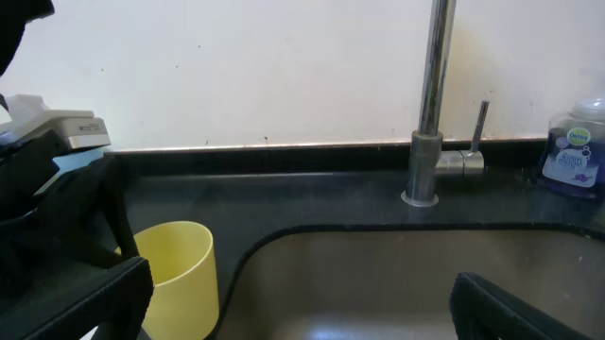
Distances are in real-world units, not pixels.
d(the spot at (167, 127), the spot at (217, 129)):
8.5 cm
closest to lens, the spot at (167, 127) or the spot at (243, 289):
the spot at (243, 289)
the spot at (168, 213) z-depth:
42.7 cm
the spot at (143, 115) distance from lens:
50.6 cm
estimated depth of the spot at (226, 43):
45.1 cm
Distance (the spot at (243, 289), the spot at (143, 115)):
34.9 cm
